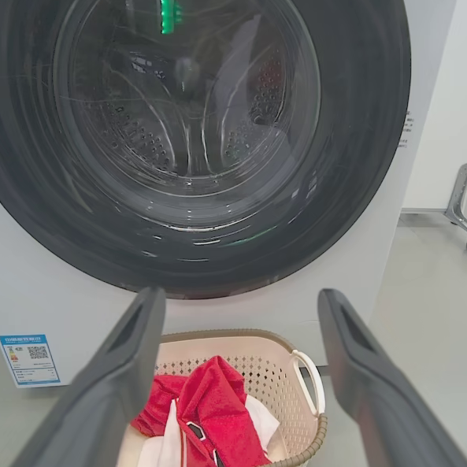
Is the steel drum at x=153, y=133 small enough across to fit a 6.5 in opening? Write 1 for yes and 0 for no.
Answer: 0
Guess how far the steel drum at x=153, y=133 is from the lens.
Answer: 18.3 in
